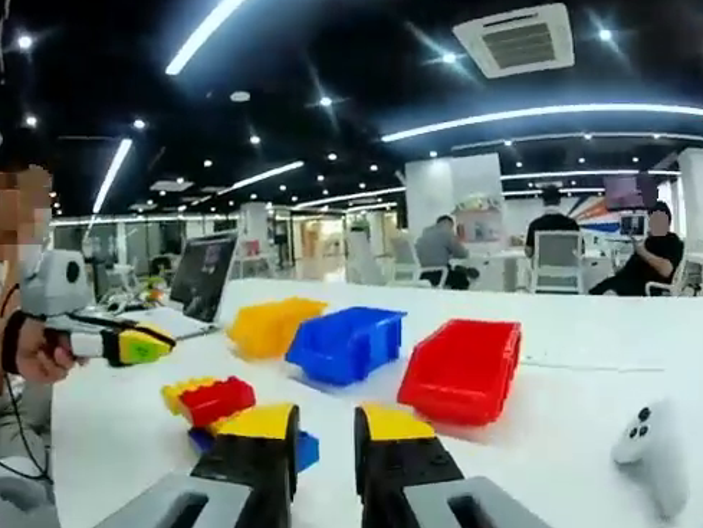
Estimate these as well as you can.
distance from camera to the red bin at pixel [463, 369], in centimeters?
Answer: Its depth is about 40.1 cm.
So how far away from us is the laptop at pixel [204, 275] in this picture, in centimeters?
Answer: I'd estimate 77.1 cm.
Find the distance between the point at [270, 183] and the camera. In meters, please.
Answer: Depth: 5.245 m.
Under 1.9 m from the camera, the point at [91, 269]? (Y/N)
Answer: Y
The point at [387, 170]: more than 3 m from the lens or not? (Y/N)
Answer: Y
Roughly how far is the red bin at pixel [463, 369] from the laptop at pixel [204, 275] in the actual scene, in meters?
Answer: About 0.689 m.
